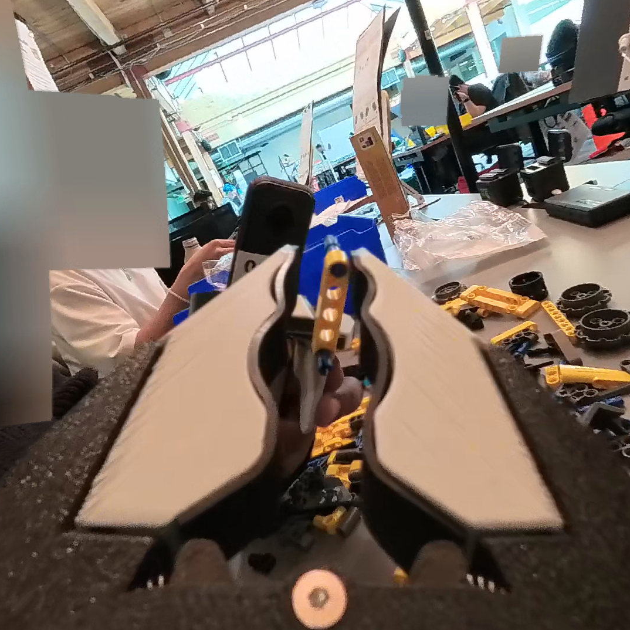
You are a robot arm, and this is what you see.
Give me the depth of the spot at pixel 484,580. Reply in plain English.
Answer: Somewhere near 0.063 m.
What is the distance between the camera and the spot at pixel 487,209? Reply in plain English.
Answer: It's roughly 0.665 m from the lens.
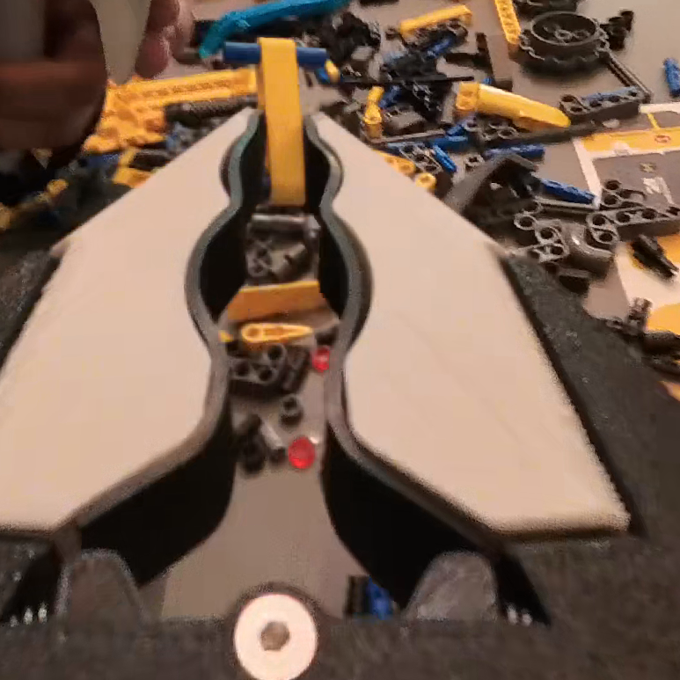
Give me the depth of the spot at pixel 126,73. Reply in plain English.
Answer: Somewhere near 0.200 m.
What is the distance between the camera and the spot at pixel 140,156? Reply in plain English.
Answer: It's roughly 0.310 m from the lens.
